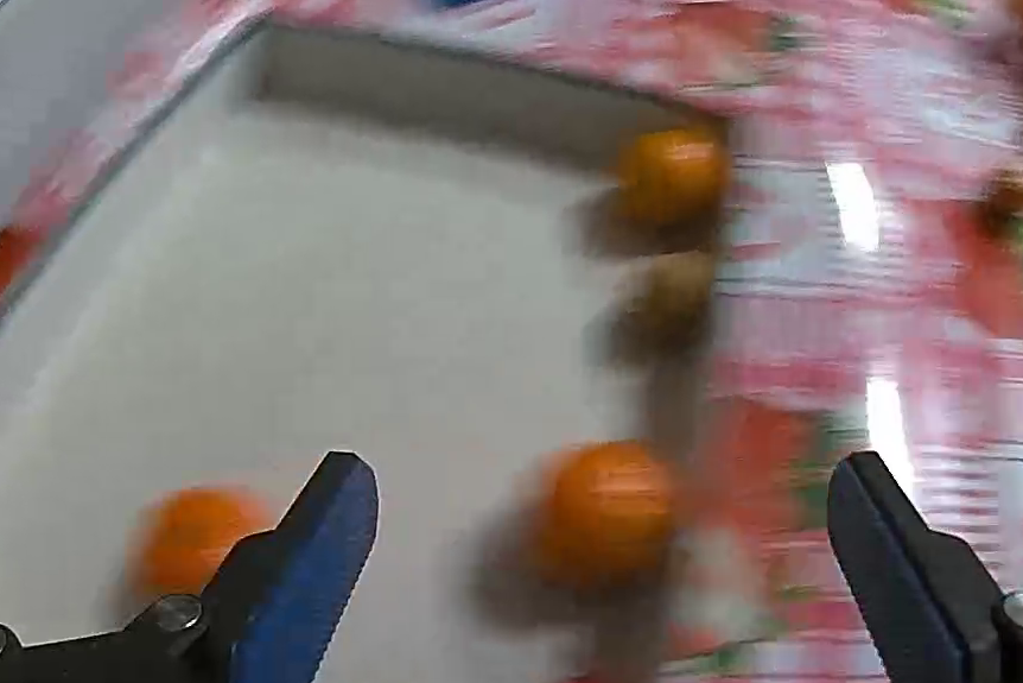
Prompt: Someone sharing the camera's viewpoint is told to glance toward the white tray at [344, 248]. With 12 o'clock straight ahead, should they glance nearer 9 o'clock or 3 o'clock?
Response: 9 o'clock

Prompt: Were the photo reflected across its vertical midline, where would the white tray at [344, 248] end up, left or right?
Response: right

